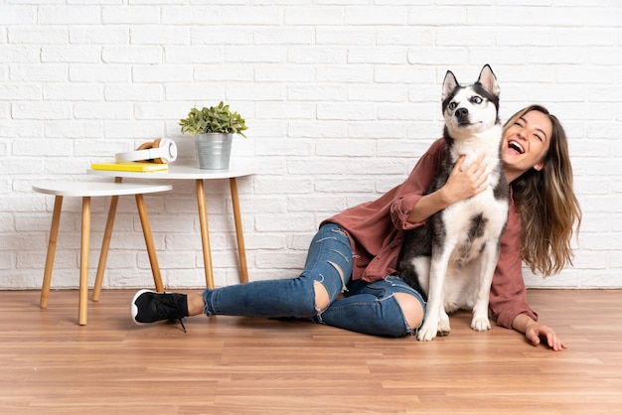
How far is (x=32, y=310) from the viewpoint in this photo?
2654 mm

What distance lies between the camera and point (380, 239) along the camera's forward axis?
2.55 metres

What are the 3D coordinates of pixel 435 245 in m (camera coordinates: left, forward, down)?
(-0.40, 2.27, 0.12)

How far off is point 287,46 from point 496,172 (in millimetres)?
1103

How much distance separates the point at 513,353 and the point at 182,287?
4.86ft

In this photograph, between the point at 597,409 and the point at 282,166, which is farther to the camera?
the point at 282,166

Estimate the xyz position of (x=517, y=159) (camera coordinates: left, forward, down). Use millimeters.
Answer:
(-698, 2404, -163)

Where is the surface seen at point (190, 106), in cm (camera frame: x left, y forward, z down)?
(50, 296, -42)

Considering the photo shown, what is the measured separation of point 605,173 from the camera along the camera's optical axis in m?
3.02

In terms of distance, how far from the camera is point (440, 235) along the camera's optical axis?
226 cm

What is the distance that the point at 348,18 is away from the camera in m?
2.92

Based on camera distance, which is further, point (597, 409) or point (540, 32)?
point (540, 32)

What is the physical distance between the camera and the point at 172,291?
302 centimetres

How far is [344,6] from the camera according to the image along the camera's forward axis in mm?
2916

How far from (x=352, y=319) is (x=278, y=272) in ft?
2.60

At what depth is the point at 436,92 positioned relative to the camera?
2.95 m

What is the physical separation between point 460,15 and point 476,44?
0.14 metres

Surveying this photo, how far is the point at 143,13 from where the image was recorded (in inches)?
115

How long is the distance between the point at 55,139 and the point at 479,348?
6.28 ft

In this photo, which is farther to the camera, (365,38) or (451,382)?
(365,38)

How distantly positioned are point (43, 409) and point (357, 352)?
0.89 meters
